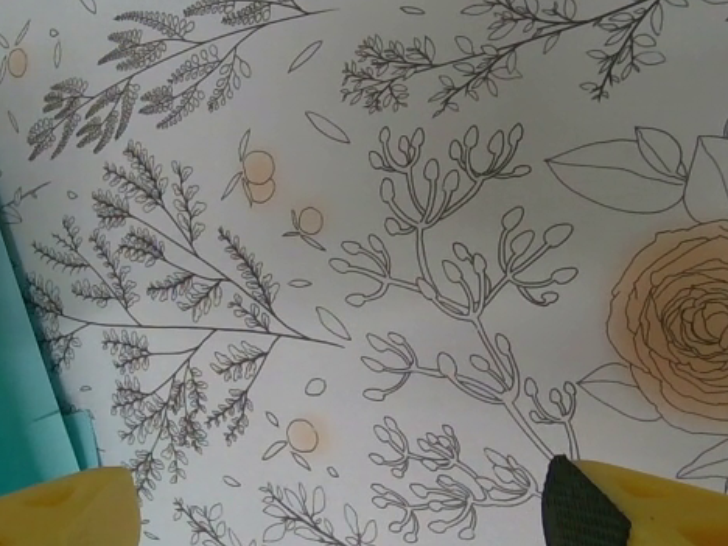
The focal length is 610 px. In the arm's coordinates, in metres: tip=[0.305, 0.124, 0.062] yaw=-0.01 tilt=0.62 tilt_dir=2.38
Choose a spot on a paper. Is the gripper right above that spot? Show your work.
Paper: at (442, 175)
Where the gripper would land: (445, 407)
Offset right in the picture ≈ 0.000 m
Offset up in the picture ≈ 0.053 m
Picture right, in the arm's axes = (cos(yaw), sin(yaw)) = (cos(-0.01), sin(-0.01)) = (1.000, -0.010)
Picture up, in the arm's axes = (-sin(yaw), cos(yaw)) = (0.010, 1.000)
Move = offset right × picture right + offset up × picture up = 0.000 × (1.000, -0.010) + 0.053 × (0.010, 1.000) = (0.001, 0.053) m
New position = tip + move = (0.305, 0.124) + (0.001, 0.053) = (0.306, 0.177) m
Distance to move = √(0.001² + 0.053²) = 0.053 m
Lined up (within 0.02 m)? 0.053 ≥ 0.02, so no
